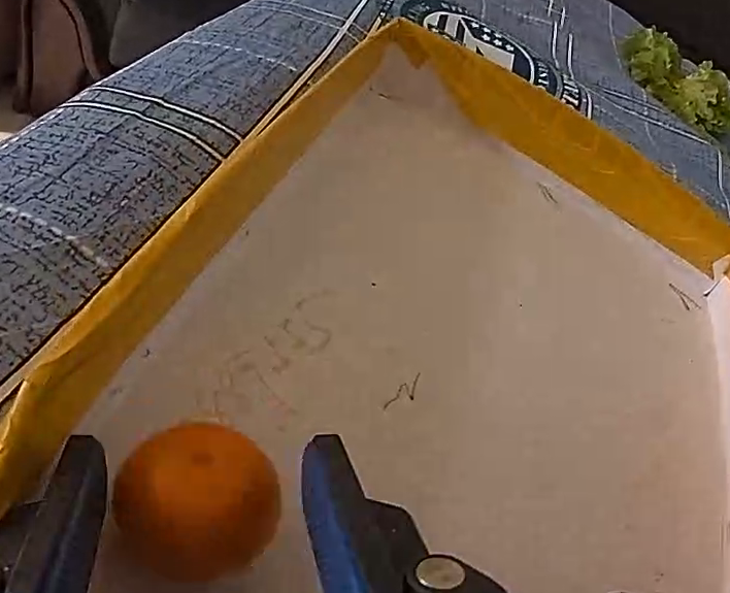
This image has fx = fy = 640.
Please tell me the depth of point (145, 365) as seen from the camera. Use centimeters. 15.3 cm
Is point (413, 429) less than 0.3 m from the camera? Yes
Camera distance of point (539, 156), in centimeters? 31.2 cm
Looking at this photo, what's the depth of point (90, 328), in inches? 4.5 in
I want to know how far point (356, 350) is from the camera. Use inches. 7.5 in
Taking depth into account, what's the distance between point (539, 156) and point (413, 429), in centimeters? 18.6 cm
